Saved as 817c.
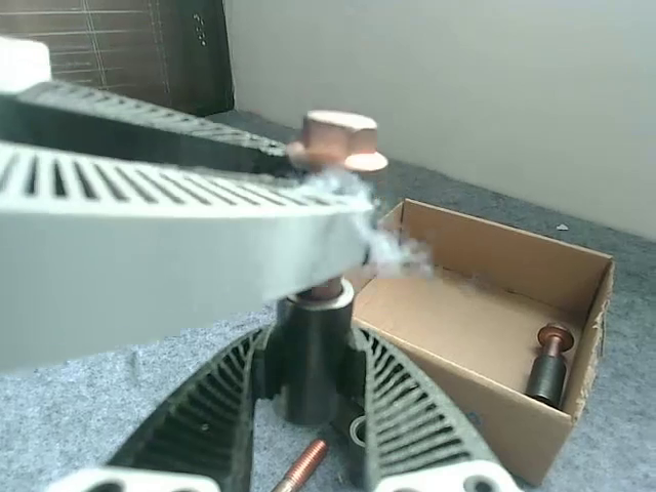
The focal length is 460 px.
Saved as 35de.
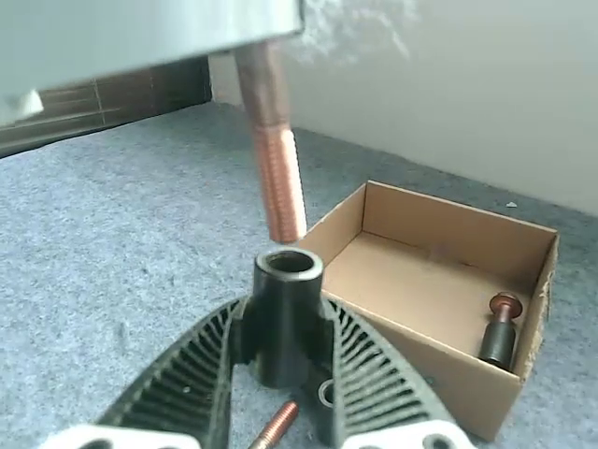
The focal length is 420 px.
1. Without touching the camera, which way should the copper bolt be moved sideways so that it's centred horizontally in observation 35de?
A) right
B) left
B
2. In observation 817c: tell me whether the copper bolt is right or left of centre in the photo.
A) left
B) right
B
